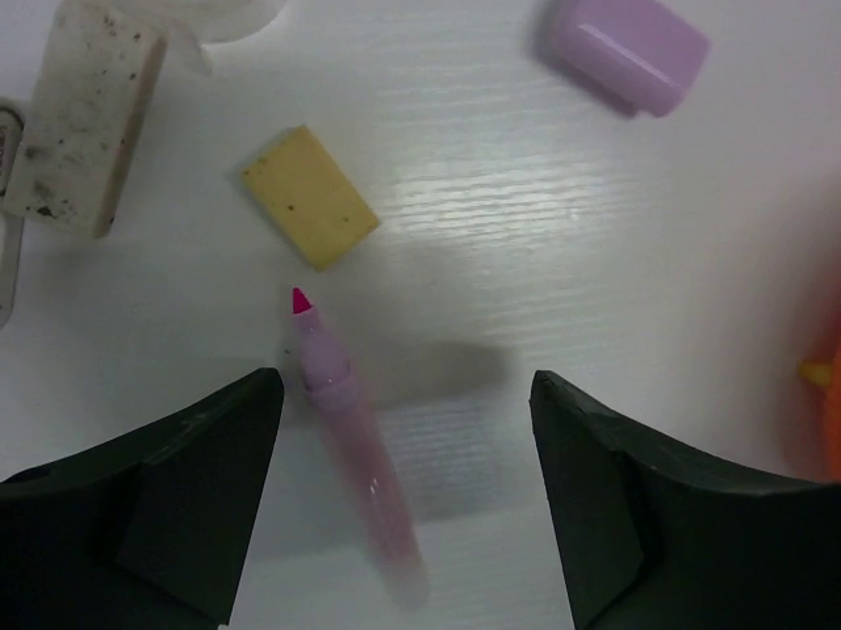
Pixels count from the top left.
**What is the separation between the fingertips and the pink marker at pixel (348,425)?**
0.024 meters

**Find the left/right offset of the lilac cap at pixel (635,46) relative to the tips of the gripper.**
0.061 meters right

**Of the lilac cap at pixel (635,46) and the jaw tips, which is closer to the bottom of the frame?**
the jaw tips

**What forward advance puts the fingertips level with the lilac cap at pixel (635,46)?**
0.057 meters

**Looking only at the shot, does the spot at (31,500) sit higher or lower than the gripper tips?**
lower

